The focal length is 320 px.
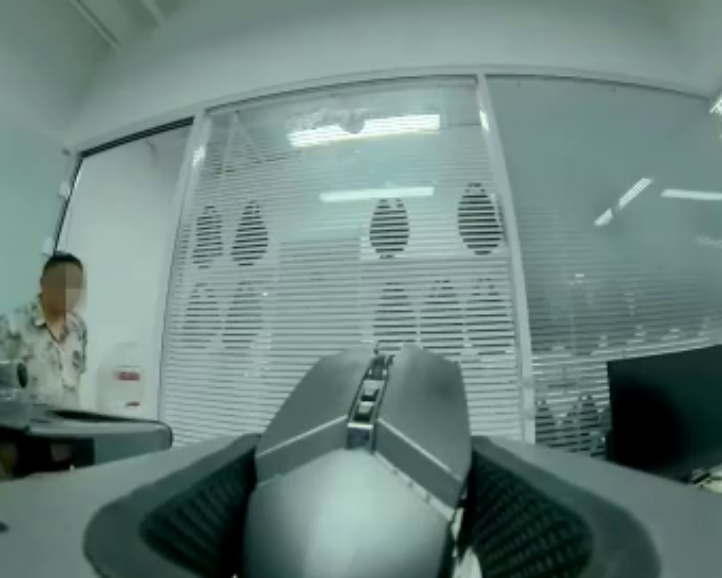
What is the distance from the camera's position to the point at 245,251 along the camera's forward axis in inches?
43.61

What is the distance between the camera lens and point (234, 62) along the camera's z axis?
129.0cm

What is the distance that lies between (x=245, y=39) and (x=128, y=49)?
3.205ft

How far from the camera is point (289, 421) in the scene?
0.096 meters

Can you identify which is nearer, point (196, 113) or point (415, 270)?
point (415, 270)

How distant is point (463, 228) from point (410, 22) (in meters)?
1.051

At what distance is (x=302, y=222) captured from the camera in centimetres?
110.4

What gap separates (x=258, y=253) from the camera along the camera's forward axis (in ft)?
3.611

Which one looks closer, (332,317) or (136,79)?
(332,317)

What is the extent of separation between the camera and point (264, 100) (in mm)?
1211

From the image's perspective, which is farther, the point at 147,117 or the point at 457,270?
the point at 147,117

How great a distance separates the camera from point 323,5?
1294 mm

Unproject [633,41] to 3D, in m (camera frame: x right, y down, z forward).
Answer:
(1.328, -1.194, 1.005)

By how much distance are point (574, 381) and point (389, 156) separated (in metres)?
0.975

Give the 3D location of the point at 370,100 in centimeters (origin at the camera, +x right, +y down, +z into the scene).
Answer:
(3.5, -75.4, 116.6)

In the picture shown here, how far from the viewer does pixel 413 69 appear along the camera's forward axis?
3.660ft

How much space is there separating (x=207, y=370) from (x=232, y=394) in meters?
0.124
